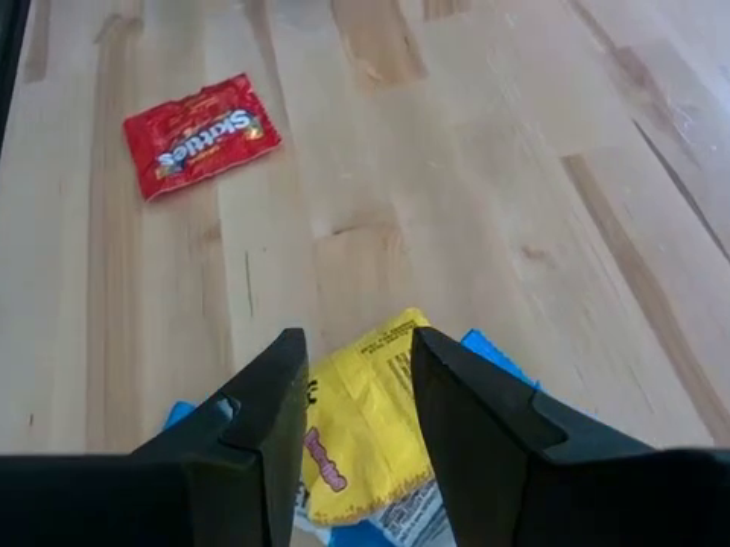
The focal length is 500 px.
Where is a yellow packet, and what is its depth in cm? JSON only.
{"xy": [365, 456], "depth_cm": 16.9}
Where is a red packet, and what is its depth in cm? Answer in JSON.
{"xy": [203, 131], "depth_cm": 28.7}
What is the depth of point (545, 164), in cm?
24.8
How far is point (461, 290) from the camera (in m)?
0.22
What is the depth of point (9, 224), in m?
0.29
